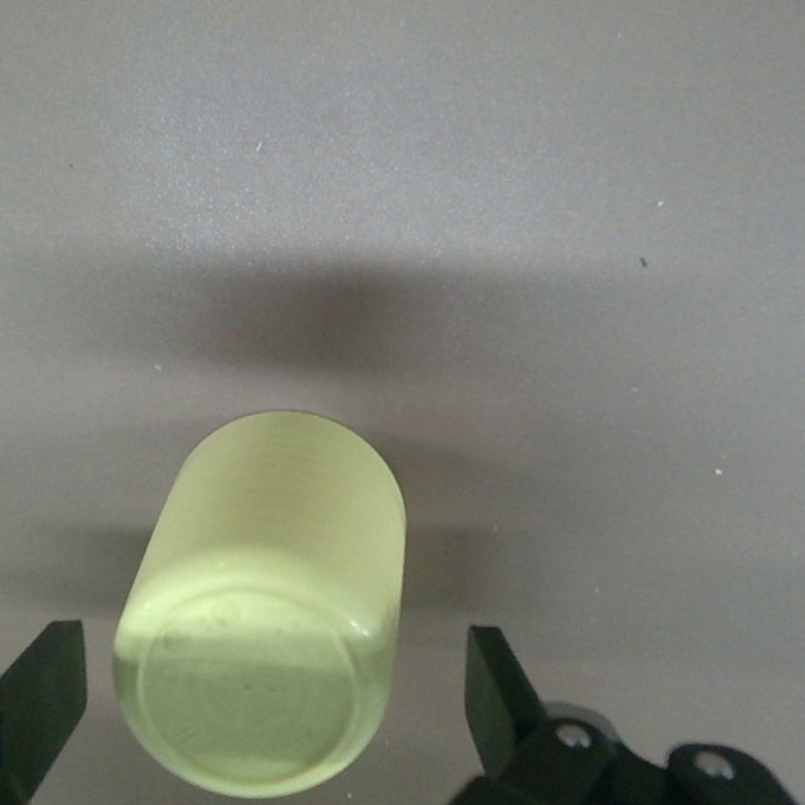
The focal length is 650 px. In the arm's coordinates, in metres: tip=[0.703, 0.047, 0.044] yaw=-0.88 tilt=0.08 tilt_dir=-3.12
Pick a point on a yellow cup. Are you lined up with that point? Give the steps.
Yellow cup: at (255, 636)
Where the gripper would land: (281, 641)
Offset right in the picture ≈ 0.000 m
Offset up in the picture ≈ 0.022 m
Picture right, in the arm's axes = (cos(yaw), sin(yaw)) = (cos(-0.88), sin(-0.88)) = (0.637, -0.771)
Picture up, in the arm's axes = (-sin(yaw), cos(yaw)) = (0.771, 0.637)
Move = offset right · picture right + offset up · picture up = 0.000 · (0.637, -0.771) + 0.022 · (0.771, 0.637) = (0.017, 0.014) m
New position = tip + move = (0.703, 0.047) + (0.017, 0.014) = (0.720, 0.061) m
Distance to move = √(0.017² + 0.014²) = 0.022 m
Lined up (within 0.02 m)? 0.022 ≥ 0.02, so no
